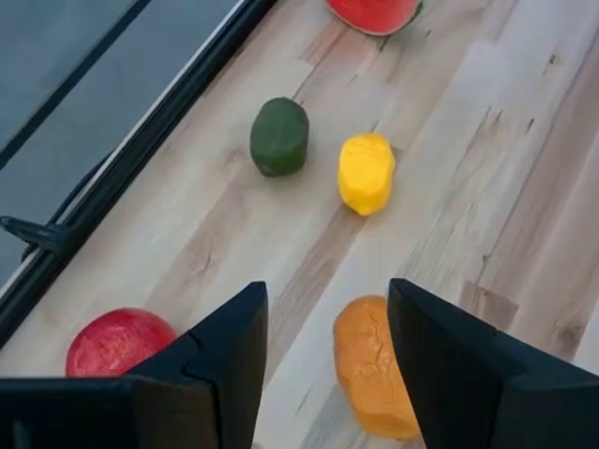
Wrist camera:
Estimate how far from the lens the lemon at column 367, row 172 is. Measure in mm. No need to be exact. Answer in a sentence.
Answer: The photo places the lemon at column 367, row 172 at a depth of 319 millimetres.
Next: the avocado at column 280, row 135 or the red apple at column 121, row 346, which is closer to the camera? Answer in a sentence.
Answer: In the depth comparison of the avocado at column 280, row 135 and the red apple at column 121, row 346, the closer one is the red apple.
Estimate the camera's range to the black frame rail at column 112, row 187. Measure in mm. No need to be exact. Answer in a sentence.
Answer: The black frame rail at column 112, row 187 has a depth from the camera of 395 millimetres.
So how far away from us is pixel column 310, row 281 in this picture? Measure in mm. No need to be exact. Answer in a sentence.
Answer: Pixel column 310, row 281 is at a depth of 336 millimetres.
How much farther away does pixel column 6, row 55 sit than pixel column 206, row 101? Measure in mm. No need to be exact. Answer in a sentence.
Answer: Along the optical axis, pixel column 6, row 55 is offset behind pixel column 206, row 101 by 1527 millimetres.
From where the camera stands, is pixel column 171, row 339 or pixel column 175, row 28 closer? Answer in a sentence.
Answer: Checking pixel column 171, row 339 against pixel column 175, row 28, the one with less depth is pixel column 171, row 339.
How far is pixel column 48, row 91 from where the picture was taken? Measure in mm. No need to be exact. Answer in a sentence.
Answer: Pixel column 48, row 91 lies at roughly 1794 millimetres from the camera.
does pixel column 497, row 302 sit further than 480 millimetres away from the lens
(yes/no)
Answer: no
